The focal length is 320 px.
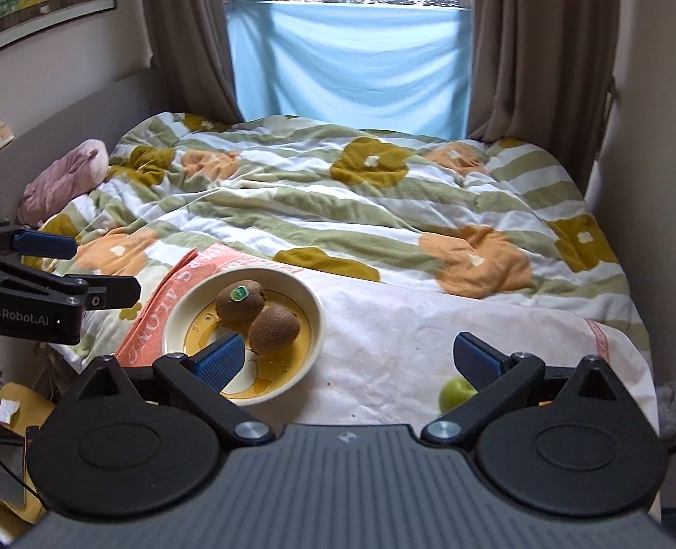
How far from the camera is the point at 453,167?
3.304ft

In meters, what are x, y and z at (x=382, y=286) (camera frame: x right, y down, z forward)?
(0.063, 0.017, 0.457)

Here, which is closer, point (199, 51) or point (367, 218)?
point (367, 218)

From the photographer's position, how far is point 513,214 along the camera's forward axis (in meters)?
0.782

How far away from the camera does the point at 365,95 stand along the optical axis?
1354 millimetres

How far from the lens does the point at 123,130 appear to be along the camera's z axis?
1106 millimetres

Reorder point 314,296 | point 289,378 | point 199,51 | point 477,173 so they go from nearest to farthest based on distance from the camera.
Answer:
point 289,378
point 314,296
point 477,173
point 199,51

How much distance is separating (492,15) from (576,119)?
21.56 inches

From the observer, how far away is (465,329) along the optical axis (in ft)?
1.268

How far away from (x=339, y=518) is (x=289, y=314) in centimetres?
32.4

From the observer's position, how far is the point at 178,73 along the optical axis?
1255mm

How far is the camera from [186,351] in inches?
14.34

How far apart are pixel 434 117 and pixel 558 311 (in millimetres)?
1232

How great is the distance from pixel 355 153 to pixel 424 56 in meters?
0.653

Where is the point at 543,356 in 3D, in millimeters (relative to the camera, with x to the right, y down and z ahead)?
(257, 106, 345)

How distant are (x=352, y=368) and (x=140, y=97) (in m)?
1.560

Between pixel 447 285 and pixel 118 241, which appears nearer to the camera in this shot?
pixel 447 285

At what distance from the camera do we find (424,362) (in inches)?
14.07

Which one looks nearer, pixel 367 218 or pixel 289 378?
pixel 289 378

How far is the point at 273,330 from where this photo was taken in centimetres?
34.1

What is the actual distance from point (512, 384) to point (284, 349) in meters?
0.321

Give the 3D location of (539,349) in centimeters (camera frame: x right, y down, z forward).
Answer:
(25.4, 9.9, 35.1)

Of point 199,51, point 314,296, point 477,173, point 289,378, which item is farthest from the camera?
point 199,51
